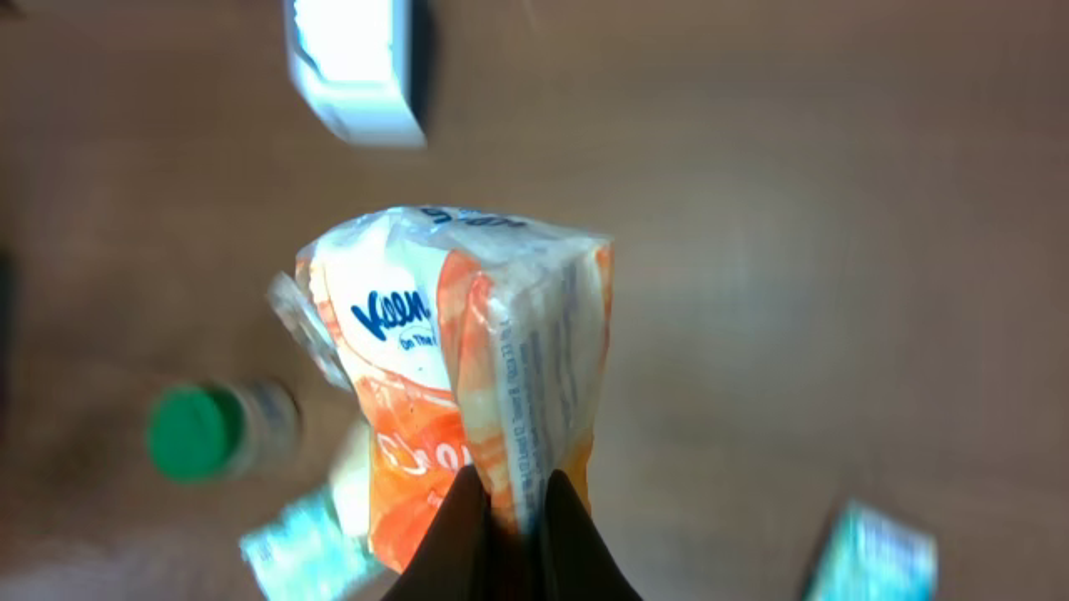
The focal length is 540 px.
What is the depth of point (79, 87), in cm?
56.4
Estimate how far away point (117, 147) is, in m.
0.540
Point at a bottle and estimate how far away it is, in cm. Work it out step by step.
Pixel: (224, 428)
Opposite edges: (221, 385), (224, 476)
Apparent size = sqrt((224 - 221)^2 + (476 - 385)^2) = 91 px
True size ≈ 6.4 cm
Distance from the camera = focal length * true size / apparent size = 540 * 6.4 / 91 = 38.0 cm
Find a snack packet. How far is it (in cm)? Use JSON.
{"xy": [480, 399], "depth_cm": 7.2}
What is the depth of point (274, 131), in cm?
49.2
